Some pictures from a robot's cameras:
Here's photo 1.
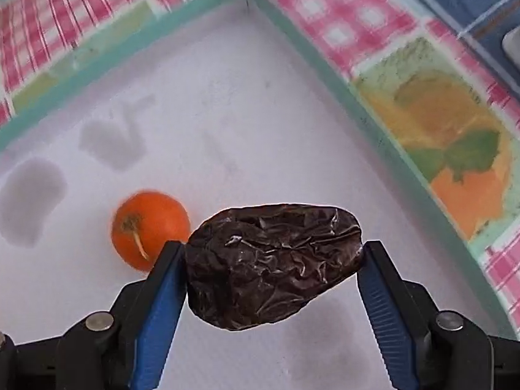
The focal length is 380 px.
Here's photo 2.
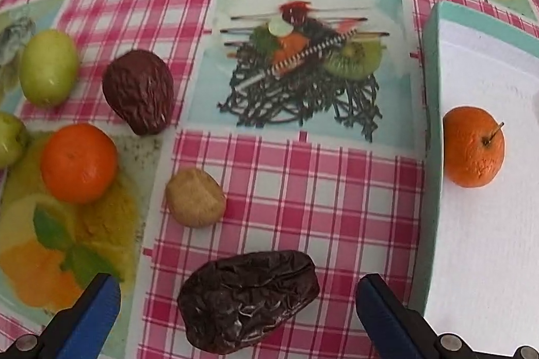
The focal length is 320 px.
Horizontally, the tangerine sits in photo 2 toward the left.
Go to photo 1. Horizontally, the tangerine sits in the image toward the left.
